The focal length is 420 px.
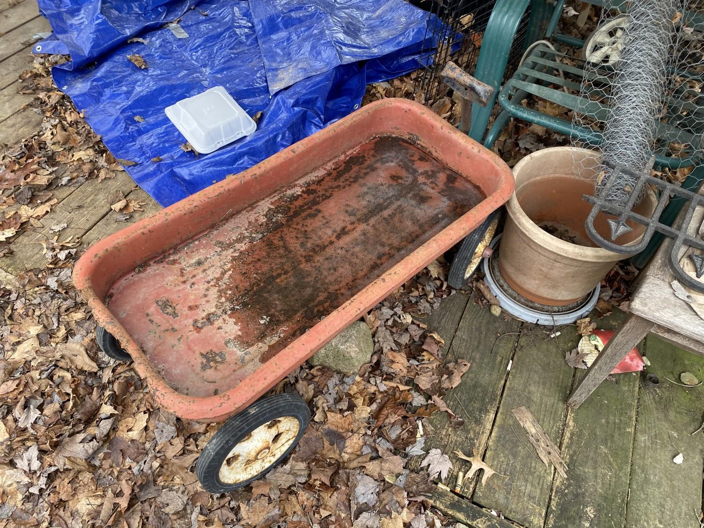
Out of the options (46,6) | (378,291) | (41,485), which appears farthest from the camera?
(46,6)

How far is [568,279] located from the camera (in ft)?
6.98

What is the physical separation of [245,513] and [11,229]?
240cm

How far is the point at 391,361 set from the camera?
7.62 ft

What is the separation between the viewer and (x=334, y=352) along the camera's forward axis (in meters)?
2.26

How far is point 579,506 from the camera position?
1925mm

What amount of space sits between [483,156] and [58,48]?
361cm

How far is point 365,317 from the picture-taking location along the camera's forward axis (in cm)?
245

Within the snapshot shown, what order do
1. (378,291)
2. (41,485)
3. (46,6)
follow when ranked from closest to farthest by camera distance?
(378,291), (41,485), (46,6)

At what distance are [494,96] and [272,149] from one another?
1518 millimetres

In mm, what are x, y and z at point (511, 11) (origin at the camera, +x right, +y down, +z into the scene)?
(804, -1276, 2100)

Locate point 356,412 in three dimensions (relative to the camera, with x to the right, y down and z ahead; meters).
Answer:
(0.02, 0.77, 2.17)

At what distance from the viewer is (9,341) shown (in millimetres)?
2334

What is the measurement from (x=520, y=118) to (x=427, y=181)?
0.59 m

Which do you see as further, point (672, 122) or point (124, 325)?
point (672, 122)

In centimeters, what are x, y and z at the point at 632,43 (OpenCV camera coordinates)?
(138, -108, 204)

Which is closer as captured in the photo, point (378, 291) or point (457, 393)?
point (378, 291)

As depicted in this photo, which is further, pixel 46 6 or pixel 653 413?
pixel 46 6

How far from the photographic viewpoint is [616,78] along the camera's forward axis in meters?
2.16

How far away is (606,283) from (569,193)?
64 centimetres

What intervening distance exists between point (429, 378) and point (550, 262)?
87cm

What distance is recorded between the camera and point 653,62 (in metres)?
1.97

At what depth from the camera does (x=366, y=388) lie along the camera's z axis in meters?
2.24
